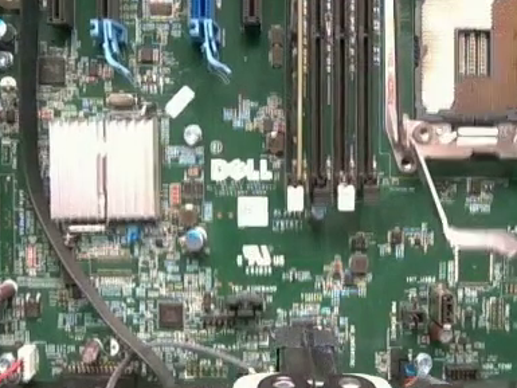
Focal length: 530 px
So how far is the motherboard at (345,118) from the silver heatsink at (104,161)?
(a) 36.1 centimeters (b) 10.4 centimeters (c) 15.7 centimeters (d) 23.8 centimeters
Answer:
b
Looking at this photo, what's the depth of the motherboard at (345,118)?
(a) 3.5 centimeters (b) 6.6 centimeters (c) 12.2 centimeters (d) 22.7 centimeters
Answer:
d
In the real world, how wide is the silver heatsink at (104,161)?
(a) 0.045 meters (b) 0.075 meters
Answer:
a
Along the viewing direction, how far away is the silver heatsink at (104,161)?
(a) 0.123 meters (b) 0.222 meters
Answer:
b
